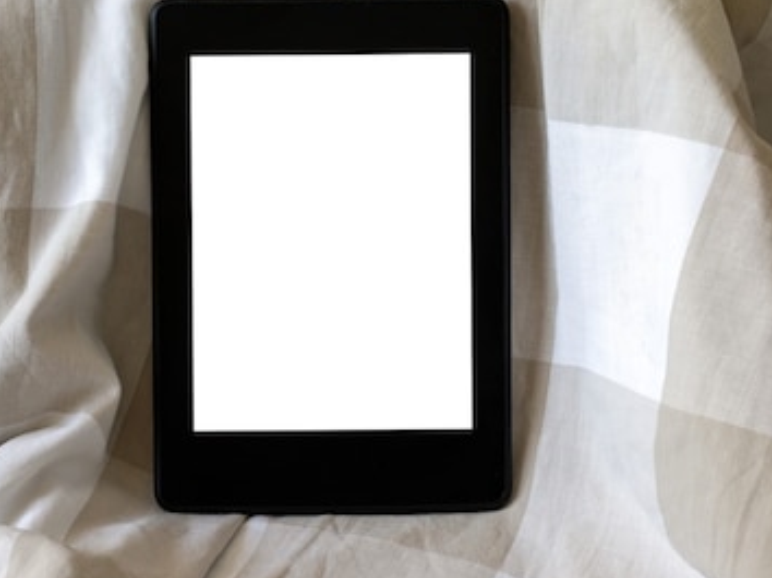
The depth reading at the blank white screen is 755 millimeters.
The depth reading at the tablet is 755 millimeters.
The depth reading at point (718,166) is 709 millimeters.
